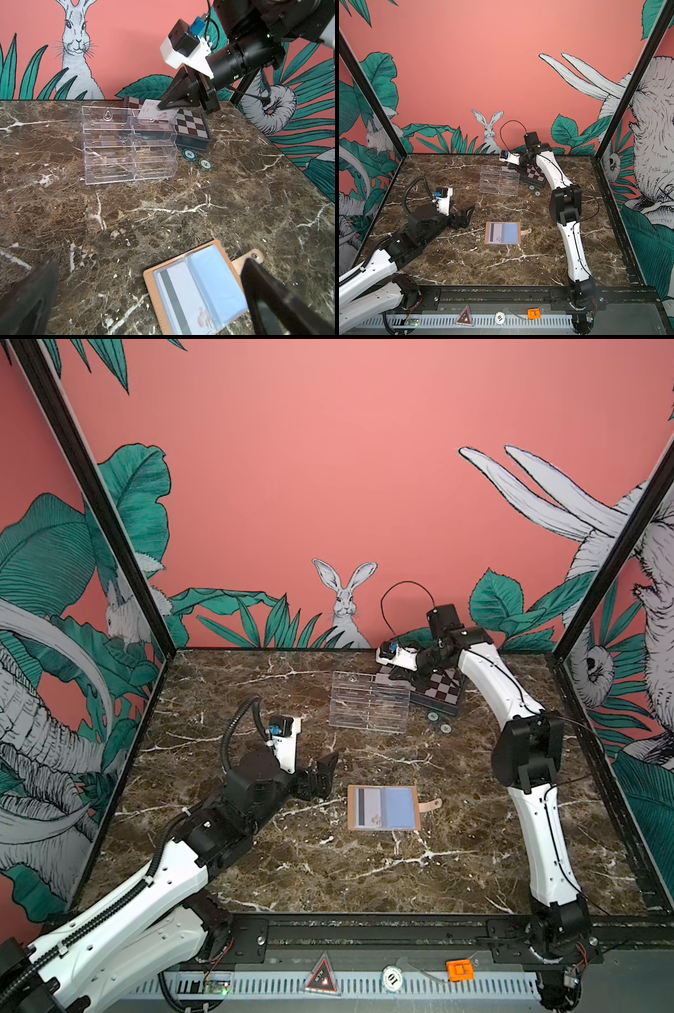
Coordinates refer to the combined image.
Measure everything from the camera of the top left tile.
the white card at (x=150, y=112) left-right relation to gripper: right
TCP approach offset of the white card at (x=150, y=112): 32.7 centimetres
